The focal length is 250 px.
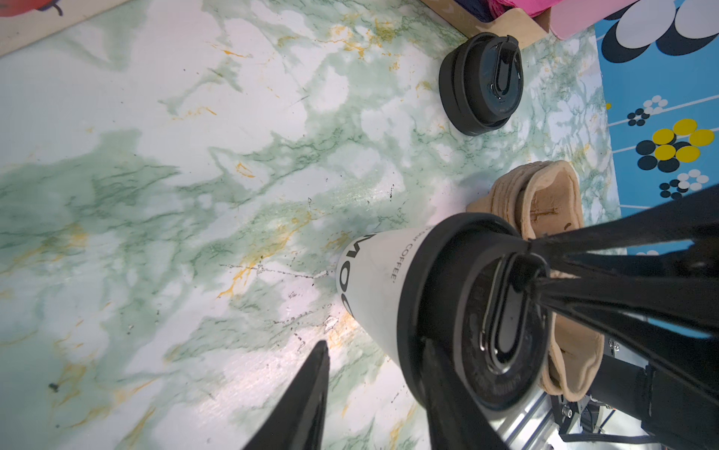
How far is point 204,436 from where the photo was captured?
0.150 metres

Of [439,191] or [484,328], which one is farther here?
[439,191]

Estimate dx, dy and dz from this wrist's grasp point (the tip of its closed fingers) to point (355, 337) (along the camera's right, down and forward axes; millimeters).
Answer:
(-15, 46, 108)

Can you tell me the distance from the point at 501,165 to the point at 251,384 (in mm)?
320

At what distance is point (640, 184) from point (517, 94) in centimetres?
48.1

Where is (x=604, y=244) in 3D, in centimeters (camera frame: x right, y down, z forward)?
(9.6, 1.5, 10.5)

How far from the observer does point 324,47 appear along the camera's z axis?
0.198 m

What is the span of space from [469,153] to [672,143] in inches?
19.85

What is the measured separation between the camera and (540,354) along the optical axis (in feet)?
0.381

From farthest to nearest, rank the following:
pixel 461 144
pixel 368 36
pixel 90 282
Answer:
pixel 461 144 → pixel 368 36 → pixel 90 282

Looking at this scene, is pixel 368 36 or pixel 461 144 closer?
pixel 368 36

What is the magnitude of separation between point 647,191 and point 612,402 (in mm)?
402

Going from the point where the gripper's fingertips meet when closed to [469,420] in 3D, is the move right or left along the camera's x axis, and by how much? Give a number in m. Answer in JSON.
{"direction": "right", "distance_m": 0.023}

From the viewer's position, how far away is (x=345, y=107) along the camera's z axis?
0.206 meters

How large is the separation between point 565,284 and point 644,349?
3.7 cm

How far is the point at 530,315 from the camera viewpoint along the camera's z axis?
0.374 feet

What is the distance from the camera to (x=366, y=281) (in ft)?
0.445

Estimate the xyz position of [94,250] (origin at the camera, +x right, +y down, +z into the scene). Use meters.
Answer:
(-0.145, 0.020, 0.129)

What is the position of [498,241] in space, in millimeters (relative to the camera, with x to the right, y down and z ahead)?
(52, 13, 105)

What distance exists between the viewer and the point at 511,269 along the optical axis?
0.107m

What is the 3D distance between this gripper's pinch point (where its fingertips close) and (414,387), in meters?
0.021

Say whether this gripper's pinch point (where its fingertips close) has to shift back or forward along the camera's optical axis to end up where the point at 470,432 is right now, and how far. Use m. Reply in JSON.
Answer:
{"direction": "back", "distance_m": 0.037}

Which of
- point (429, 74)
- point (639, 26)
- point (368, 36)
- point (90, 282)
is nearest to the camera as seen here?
point (90, 282)

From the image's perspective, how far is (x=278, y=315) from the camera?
6.83 inches

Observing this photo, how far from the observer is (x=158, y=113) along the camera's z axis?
5.69 inches

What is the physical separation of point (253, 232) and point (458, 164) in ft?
0.684
